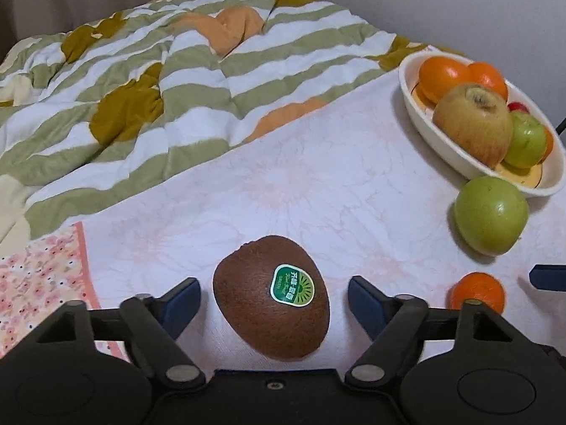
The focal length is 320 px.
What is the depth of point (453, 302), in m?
0.160
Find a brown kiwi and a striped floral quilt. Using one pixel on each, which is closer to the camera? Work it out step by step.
Brown kiwi: pixel (271, 297), depth: about 13.4 cm
Striped floral quilt: pixel (128, 94), depth: about 51.5 cm
Compare the depths: 13.4 < 51.5
Closer: brown kiwi
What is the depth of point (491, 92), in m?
0.194
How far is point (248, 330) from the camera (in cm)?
13.6
